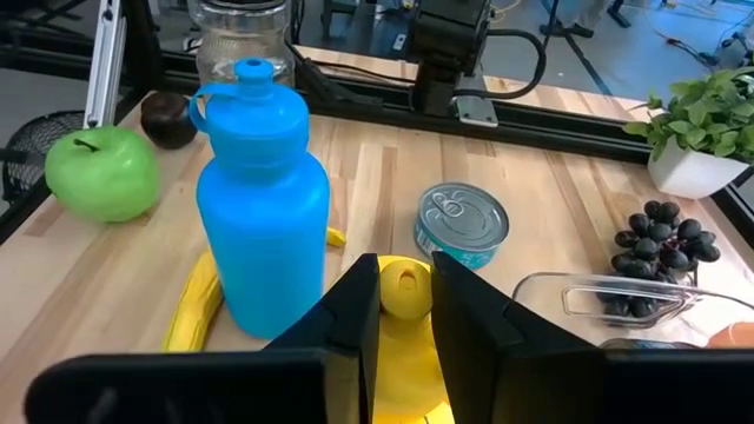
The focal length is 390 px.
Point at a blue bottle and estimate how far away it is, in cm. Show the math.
Position in the image: (262, 236)
Edge pixels: (200, 215), (327, 178)
Size in pixels = sqrt((327 - 200)^2 + (215 - 178)^2) = 132 px
Physical size: about 7.0 cm
Distance = focal length * physical size / size in pixels = 390 * 7.0 / 132 = 20.7 cm
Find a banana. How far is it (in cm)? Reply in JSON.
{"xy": [192, 309], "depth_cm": 25.9}
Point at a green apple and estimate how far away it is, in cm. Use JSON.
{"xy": [100, 171], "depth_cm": 29.1}
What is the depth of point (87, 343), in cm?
26.3
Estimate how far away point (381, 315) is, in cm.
9.6
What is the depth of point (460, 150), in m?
0.48
